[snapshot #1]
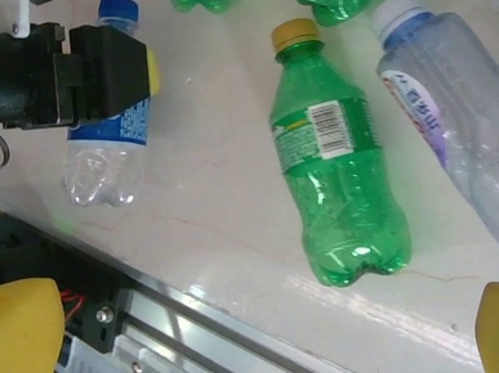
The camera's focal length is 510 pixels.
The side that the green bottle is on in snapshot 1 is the right.
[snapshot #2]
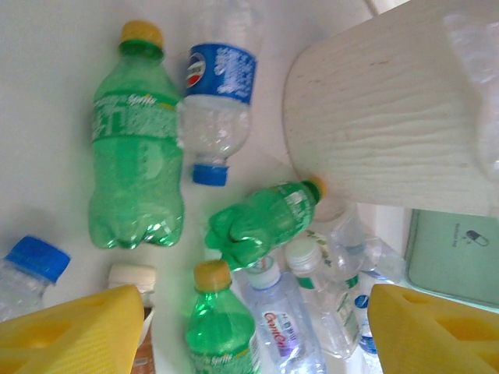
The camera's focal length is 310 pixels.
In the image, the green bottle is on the left.
